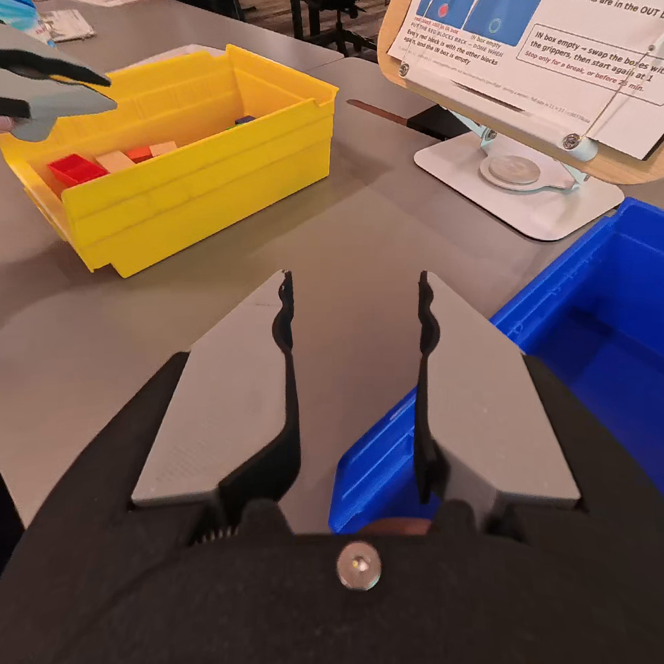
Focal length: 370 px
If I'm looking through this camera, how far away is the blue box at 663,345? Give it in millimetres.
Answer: about 282 millimetres
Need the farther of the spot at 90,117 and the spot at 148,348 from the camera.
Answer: the spot at 90,117
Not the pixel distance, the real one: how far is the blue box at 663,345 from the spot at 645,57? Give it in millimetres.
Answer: about 217 millimetres
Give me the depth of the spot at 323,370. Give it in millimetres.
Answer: about 298 millimetres
